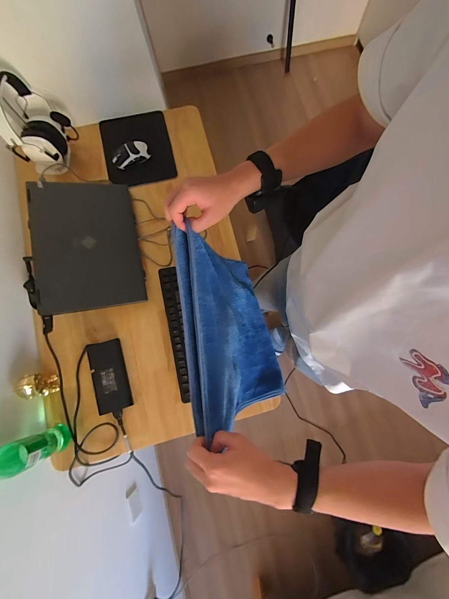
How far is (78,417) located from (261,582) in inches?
51.72

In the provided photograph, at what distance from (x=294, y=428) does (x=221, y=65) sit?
2469 mm

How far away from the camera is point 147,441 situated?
2.169 ft

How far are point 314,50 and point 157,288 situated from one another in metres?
2.50

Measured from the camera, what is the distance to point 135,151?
2.704 feet

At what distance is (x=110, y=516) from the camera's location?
120.9 centimetres

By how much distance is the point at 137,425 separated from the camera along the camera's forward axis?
674 mm

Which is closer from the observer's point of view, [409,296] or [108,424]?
[409,296]

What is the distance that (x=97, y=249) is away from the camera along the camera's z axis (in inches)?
28.96

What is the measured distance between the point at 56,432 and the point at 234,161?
2.24 metres

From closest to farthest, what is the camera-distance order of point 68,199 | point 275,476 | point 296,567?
point 275,476, point 68,199, point 296,567

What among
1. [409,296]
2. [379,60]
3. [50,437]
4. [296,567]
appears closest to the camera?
[409,296]

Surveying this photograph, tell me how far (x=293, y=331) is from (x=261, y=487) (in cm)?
28.6

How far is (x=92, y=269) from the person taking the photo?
2.338 feet

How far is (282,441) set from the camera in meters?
1.30

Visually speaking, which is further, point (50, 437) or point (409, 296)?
point (50, 437)

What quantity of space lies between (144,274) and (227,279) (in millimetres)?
289

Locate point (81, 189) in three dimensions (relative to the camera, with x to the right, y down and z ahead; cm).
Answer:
(-39.1, -30.2, 76.2)

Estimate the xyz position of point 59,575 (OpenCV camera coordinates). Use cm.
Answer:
(-63.8, 108.4, 103.0)

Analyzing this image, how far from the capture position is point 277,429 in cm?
132.4

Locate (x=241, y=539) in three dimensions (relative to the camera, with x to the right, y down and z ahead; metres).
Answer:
(0.089, 1.186, 1.228)

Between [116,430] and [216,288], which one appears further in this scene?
[116,430]

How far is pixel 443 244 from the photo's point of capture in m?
0.18
